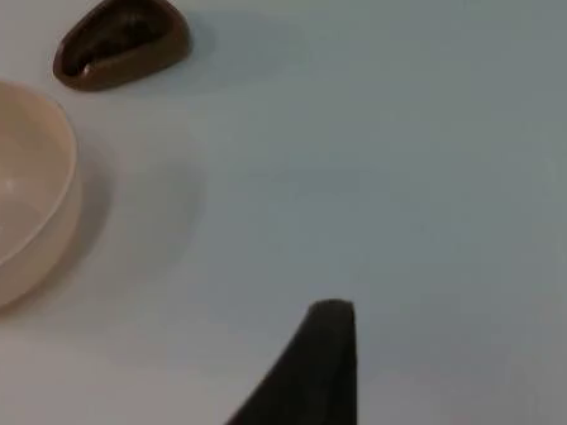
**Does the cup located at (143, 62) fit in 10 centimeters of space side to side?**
Yes.

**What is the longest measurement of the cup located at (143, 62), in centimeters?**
About 9.1 centimeters, I think.

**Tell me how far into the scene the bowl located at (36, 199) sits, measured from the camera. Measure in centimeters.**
I'd say 47.6 centimeters.

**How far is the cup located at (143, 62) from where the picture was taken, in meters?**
Around 0.531 meters.

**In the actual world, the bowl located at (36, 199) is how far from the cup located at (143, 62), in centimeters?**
That's roughly 11.6 centimeters.

